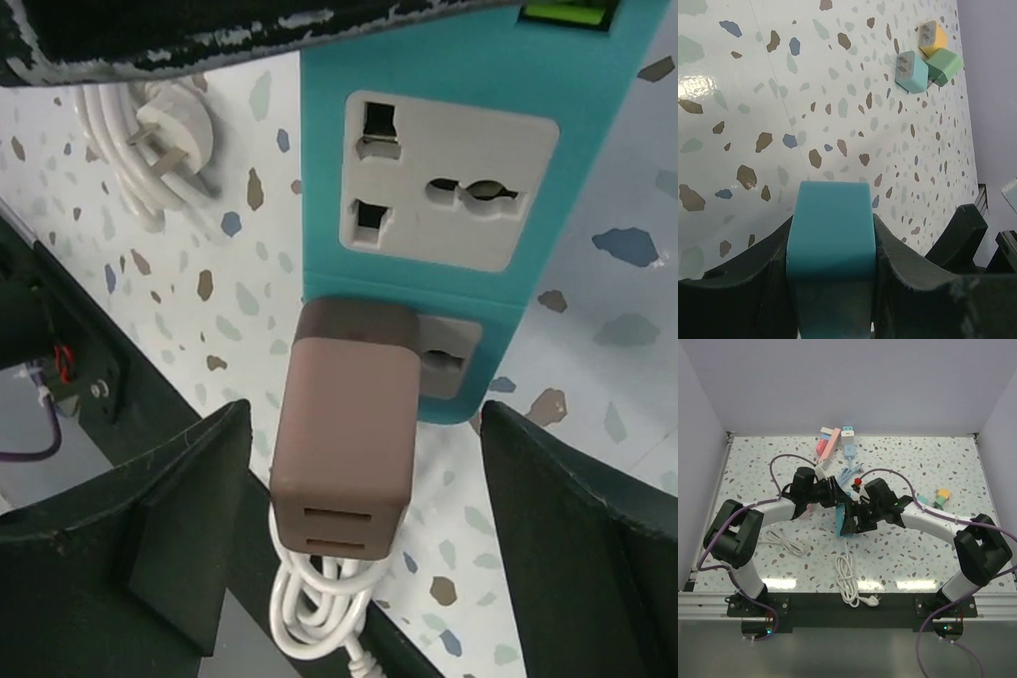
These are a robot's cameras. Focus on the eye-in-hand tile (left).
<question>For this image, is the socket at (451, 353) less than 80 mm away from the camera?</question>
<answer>No</answer>
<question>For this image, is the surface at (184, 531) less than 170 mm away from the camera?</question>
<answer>Yes</answer>
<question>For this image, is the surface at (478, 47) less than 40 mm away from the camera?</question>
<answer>No</answer>
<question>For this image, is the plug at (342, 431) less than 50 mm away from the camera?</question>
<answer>No</answer>
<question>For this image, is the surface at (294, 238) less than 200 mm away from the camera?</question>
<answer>No</answer>
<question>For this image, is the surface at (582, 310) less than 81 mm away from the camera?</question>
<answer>No</answer>
